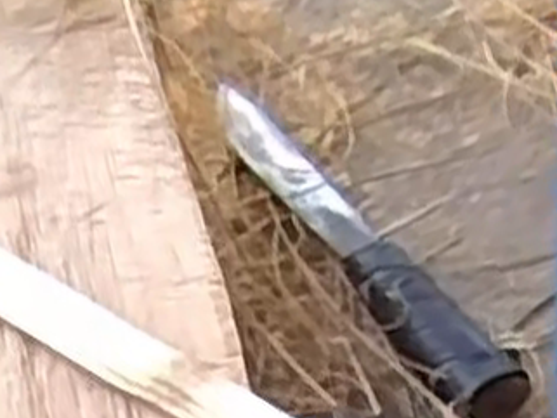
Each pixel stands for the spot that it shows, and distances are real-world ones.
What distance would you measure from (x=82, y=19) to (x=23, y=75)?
0.053 m

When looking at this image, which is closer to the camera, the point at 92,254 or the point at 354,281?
the point at 92,254

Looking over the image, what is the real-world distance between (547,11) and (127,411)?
0.536 meters

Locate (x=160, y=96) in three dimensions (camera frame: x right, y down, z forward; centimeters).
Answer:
(-6.6, -6.3, 76.5)

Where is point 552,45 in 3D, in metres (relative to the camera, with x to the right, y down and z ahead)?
(0.194, -0.115, 0.948)

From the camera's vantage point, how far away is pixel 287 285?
2.573 feet

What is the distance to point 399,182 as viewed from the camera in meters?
0.865

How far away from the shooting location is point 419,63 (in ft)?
3.093

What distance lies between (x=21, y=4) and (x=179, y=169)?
18.4cm

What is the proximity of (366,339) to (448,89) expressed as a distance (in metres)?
0.244

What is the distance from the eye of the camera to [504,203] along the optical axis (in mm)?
868

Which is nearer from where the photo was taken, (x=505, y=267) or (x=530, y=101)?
(x=505, y=267)

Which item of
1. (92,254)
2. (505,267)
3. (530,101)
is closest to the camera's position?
(92,254)

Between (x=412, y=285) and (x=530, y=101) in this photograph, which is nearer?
(x=412, y=285)

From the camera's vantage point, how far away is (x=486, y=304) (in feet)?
2.620

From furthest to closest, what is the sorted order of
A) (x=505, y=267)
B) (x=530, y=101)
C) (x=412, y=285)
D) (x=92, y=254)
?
(x=530, y=101) > (x=505, y=267) > (x=412, y=285) > (x=92, y=254)

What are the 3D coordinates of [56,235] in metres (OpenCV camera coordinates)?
(-0.107, 0.012, 0.666)

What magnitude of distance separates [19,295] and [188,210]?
9.8 cm

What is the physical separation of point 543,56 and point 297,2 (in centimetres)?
18.3

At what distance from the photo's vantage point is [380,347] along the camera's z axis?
2.443 feet

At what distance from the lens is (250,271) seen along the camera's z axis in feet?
2.573

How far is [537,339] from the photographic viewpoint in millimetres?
776

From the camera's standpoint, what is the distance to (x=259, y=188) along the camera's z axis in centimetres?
84.0
